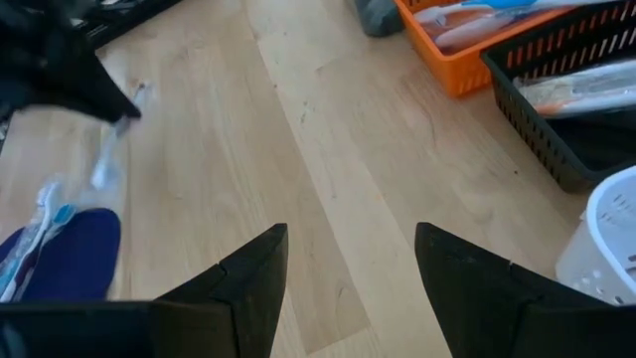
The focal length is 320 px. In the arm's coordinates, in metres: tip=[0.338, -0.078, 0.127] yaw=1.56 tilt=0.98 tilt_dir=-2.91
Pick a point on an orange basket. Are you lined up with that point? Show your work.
Orange basket: pixel (460, 70)
Going straight down, the gripper lands at: (401, 308)
Offset right in the image ≈ 0.069 m
Offset up in the image ≈ 0.148 m
Image right, in the arm's axes = (cos(yaw), sin(yaw)) = (cos(1.56), sin(1.56)) = (0.011, 1.000)
Image up, in the arm's axes = (-sin(yaw), cos(yaw)) = (-1.000, 0.011)
Move = offset right · image right + offset up · image up = 0.069 · (0.011, 1.000) + 0.148 · (-1.000, 0.011) = (-0.147, 0.071) m
New position = tip + move = (0.338, -0.078) + (-0.147, 0.071) = (0.191, -0.007) m
Distance to move = √((-0.147)² + 0.071²) = 0.163 m
Lined up (within 0.02 m)? 0.163 ≥ 0.02, so no
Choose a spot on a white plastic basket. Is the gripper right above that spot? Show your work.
White plastic basket: pixel (597, 260)
Going straight down, the gripper lands at: (401, 308)
Offset right in the image ≈ 0.086 m
Offset up in the image ≈ -0.001 m
Image right, in the arm's axes = (cos(yaw), sin(yaw)) = (cos(1.56), sin(1.56)) = (0.011, 1.000)
Image up, in the arm's axes = (-sin(yaw), cos(yaw)) = (-1.000, 0.011)
Move = offset right · image right + offset up · image up = 0.086 · (0.011, 1.000) + (-0.001) · (-1.000, 0.011) = (0.002, 0.086) m
New position = tip + move = (0.338, -0.078) + (0.002, 0.086) = (0.340, 0.008) m
Distance to move = √(0.002² + 0.086²) = 0.086 m
Lined up (within 0.02 m)? 0.086 ≥ 0.02, so no
